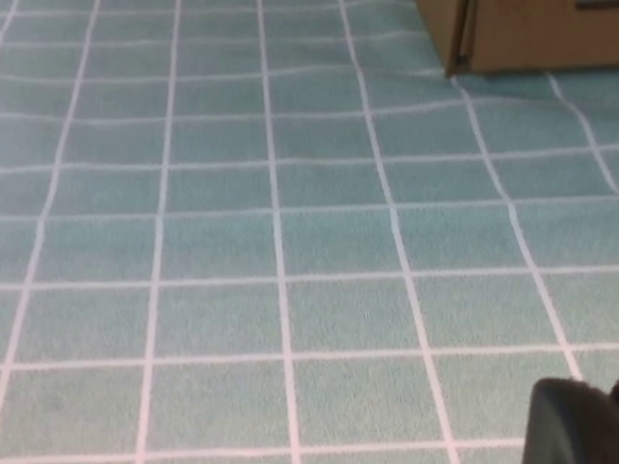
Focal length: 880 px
The distance between the lens and the surface at (341, 9) is 19.4 inches.
The distance of the surface at (341, 9) from the surface at (276, 164) is about 6.0 inches.
The depth of the surface at (161, 103) is 16.3 inches.
